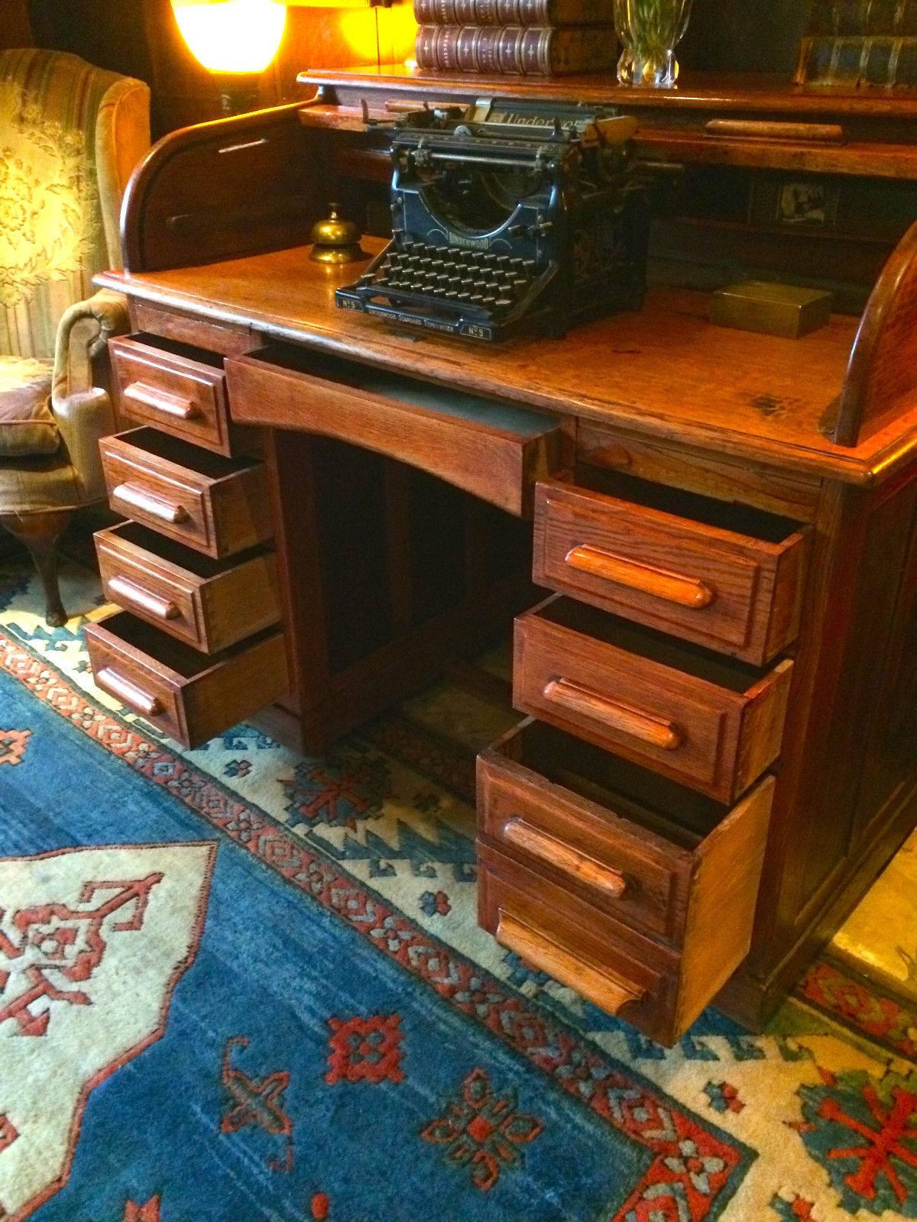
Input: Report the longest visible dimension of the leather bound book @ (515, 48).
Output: From one end to the other, the leather bound book @ (515, 48) is roughly 0.3 m.
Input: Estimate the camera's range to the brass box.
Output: From the viewpoint of this photo, the brass box is 2.4 m away.
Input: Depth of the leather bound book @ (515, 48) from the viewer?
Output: From the lens, the leather bound book @ (515, 48) is about 2.7 m away.
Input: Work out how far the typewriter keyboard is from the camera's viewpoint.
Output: The range from the camera to the typewriter keyboard is 2.4 m.
